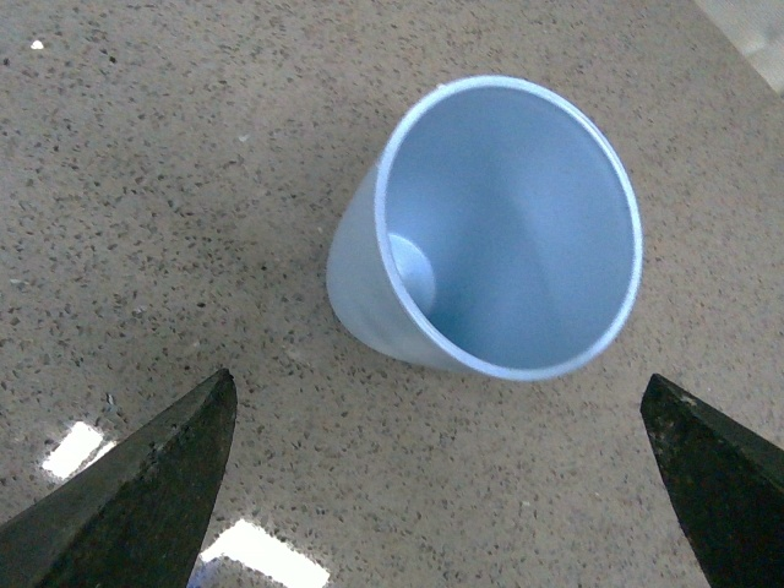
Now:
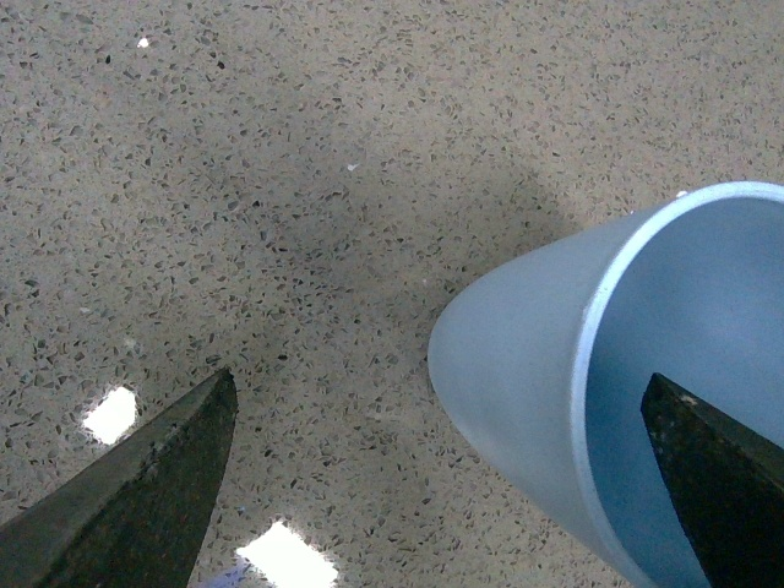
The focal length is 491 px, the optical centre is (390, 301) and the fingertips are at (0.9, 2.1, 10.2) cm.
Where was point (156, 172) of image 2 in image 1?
[65, 156]
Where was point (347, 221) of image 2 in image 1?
[244, 184]
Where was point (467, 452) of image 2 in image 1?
[375, 369]
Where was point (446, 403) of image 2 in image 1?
[350, 328]
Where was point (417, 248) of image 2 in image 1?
[309, 201]
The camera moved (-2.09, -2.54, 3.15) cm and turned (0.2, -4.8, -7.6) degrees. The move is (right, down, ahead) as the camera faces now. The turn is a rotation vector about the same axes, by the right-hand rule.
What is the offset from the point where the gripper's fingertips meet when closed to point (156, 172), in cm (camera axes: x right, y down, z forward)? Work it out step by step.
In image 1: (65, 156)
Lens distortion: small
With the camera's turn undone = (65, 156) rotated by (-0.2, 4.8, 7.6) degrees = (142, 128)
Disparity in y = 128 - 172 = -44 px
Pixels from centre = 128 - 301 = -173 px
Depth = (focal length * move down - pixels from centre * move ahead) / disparity = (491 * (-2.54) - (-173) * 3.15) / (-44) = (-1247.14 - (-544.95)) / (-44) = -702.19 / (-44) = 16.0 cm
Right of the camera = (x - centre x) * depth / focal length = (156 - 390) * 16.0 / 491 = -7.6 cm
Down from the camera = (y - centre y) * depth / focal length = (172 - 301) * 16.0 / 491 = -4.2 cm
Offset = (right, down, depth) - fingertips = (-7.6, -4.2, 16.0) - (0.9, 2.1, 10.2) = (-8.5, -6.3, 5.8) cm
Would closing now pinch that exact spot? no
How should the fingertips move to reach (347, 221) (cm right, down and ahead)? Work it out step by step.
In image 1: (244, 184)
Lens distortion: small
With the camera's turn undone = (244, 184) rotated by (-0.2, 4.8, 7.6) degrees = (304, 173)
Disparity in y = 173 - 221 = -48 px
Pixels from centre = 173 - 301 = -128 px
Depth = (focal length * move down - pixels from centre * move ahead) / disparity = (491 * (-2.54) - (-128) * 3.15) / (-48) = (-1247.14 - (-403.2)) / (-48) = -843.94 / (-48) = 17.6 cm
Right of the camera = (x - centre x) * depth / focal length = (347 - 390) * 17.6 / 491 = -1.5 cm
Down from the camera = (y - centre y) * depth / focal length = (221 - 301) * 17.6 / 491 = -2.9 cm
Offset = (right, down, depth) - fingertips = (-1.5, -2.9, 17.6) - (0.9, 2.1, 10.2) = (-2.4, -5.0, 7.4) cm
Would closing now pinch that exact spot? no
